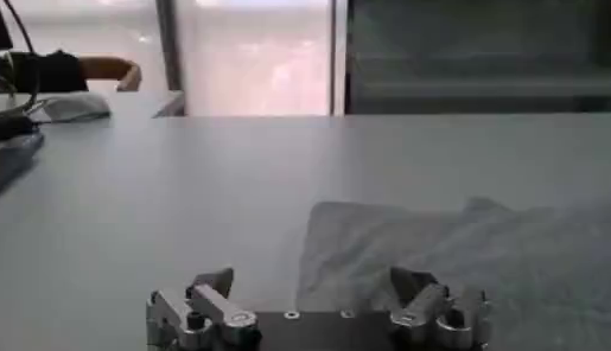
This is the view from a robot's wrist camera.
<question>Is it the point at (193, 204) or the point at (284, 57) that's farther from the camera?</question>
<answer>the point at (284, 57)</answer>
<question>What's the depth of the point at (336, 233) in this frame?</question>
<answer>0.312 m</answer>
<question>Depth-wise, which is further back, the point at (497, 0) or the point at (190, 203)?</question>
<answer>the point at (497, 0)</answer>
<question>Determine whether the point at (50, 29) is positioned at a distance of less than 4 m from the camera. Return a boolean.</question>
<answer>true</answer>
<question>Estimate how far from the lens the point at (18, 132) is.</question>
<answer>0.517 m</answer>
